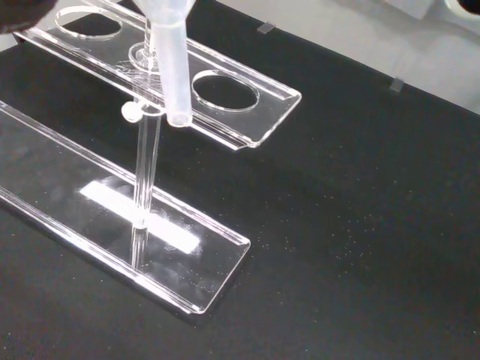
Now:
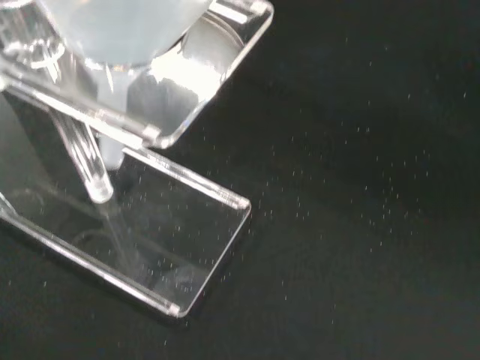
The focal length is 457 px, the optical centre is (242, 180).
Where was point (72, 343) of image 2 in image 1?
[115, 324]
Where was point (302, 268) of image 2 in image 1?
[288, 290]
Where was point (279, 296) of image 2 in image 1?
[271, 307]
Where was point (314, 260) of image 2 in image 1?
[296, 286]
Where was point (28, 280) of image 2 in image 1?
[81, 276]
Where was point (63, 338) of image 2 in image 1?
[108, 320]
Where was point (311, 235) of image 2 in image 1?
[294, 269]
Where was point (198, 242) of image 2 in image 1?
[211, 264]
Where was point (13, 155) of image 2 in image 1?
[70, 188]
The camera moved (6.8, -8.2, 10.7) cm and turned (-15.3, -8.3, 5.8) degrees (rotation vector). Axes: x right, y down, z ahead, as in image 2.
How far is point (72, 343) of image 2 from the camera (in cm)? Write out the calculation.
In image 1: (115, 324)
Lens distortion: small
Corrected for the turn = (115, 324) rotated by (15.3, 8.3, -5.8) degrees = (197, 203)
Shift in y = 203 - 343 = -140 px
Pixels from centre = 203 - 180 = 23 px
Depth = (focal length * move down - pixels from centre * move ahead) / shift = (457 * (-8.2) - 23 * 10.7) / (-140) = (-3747.4 - 246.1) / (-140) = -3993.5 / (-140) = 28.5 cm
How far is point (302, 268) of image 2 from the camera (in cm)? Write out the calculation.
In image 1: (288, 290)
Lens distortion: small
Corrected for the turn = (288, 290) rotated by (15.3, 8.3, -5.8) degrees = (359, 159)
Shift in y = 159 - 268 = -109 px
Pixels from centre = 159 - 180 = -21 px
Depth = (focal length * move down - pixels from centre * move ahead) / shift = (457 * (-8.2) - (-21) * 10.7) / (-109) = (-3747.4 - (-224.7)) / (-109) = -3522.7 / (-109) = 32.3 cm
